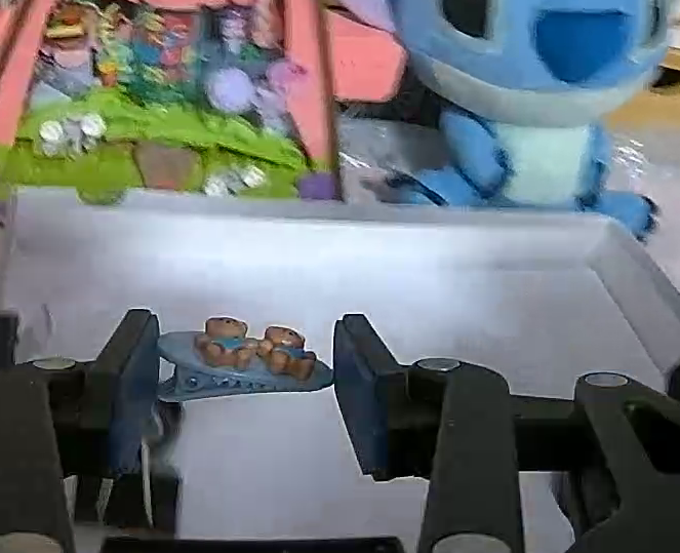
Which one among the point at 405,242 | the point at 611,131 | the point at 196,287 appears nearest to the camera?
the point at 196,287

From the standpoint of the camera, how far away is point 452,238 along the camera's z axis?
1.171 ft

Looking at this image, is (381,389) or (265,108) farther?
(265,108)

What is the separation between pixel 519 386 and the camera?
319mm

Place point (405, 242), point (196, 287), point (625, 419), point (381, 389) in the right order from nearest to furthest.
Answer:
point (625, 419), point (381, 389), point (196, 287), point (405, 242)

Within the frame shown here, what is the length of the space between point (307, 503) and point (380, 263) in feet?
0.423

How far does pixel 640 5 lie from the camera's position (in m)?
0.322

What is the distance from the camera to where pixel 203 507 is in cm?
24.0

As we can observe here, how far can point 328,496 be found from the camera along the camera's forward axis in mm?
258

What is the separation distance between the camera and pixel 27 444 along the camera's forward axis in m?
0.078

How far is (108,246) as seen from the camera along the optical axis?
306 mm

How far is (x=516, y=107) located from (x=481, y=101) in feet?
0.057

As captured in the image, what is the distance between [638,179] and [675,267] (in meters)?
0.089

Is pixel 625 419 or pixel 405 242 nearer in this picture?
pixel 625 419

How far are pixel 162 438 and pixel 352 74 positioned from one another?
19.3 cm

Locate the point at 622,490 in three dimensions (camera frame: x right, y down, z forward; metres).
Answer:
(0.029, 0.023, 0.074)

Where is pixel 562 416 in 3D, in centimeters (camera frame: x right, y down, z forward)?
(3.0, 1.9, 9.8)

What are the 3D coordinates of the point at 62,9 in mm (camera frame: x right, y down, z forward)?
(-114, -108, 286)

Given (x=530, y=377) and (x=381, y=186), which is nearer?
(x=530, y=377)

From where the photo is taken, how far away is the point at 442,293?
1.145ft

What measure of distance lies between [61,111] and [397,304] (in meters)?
0.168

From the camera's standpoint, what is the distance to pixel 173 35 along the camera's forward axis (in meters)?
0.302

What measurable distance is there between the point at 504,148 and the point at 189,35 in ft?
0.560
